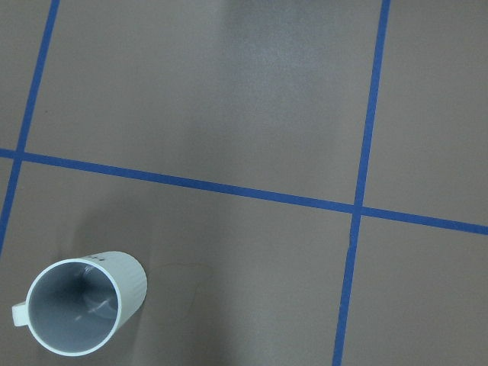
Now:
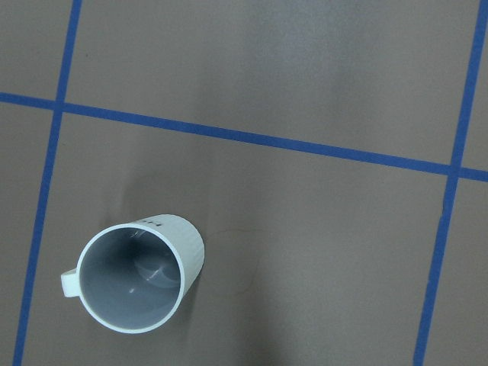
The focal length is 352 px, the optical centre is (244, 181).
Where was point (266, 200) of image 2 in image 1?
[202, 237]
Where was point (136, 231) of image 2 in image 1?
[84, 267]
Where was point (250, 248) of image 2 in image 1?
[188, 279]
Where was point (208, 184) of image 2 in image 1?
[151, 224]
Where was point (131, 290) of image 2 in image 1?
[76, 320]
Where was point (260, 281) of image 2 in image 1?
[197, 309]
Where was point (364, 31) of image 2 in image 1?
[282, 97]
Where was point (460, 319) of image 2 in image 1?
[368, 337]
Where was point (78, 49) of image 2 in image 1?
[39, 107]
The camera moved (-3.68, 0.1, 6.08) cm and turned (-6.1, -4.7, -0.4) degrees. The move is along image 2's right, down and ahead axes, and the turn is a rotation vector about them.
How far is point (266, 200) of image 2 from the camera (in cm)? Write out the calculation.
Match in image 1: (202, 237)
Lens distortion: small
Corrected for the turn = (202, 237) rotated by (6.1, 4.7, 0.4) degrees = (231, 199)
Disparity in x = 231 - 266 = -35 px
Pixels from centre = 231 - 244 = -13 px
Depth = (focal length * move right - pixels from centre * move ahead) / disparity = (352 * (-3.68) - (-13) * 6.08) / (-35) = (-1295.36 - (-79.04)) / (-35) = -1216.32 / (-35) = 34.8 cm
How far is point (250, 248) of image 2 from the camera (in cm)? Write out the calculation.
Match in image 1: (188, 279)
Lens distortion: small
Corrected for the turn = (188, 279) rotated by (6.1, 4.7, 0.4) degrees = (218, 239)
Disparity in x = 218 - 250 = -32 px
Pixels from centre = 218 - 244 = -26 px
Depth = (focal length * move right - pixels from centre * move ahead) / disparity = (352 * (-3.68) - (-26) * 6.08) / (-32) = (-1295.36 - (-158.08)) / (-32) = -1137.28 / (-32) = 35.5 cm
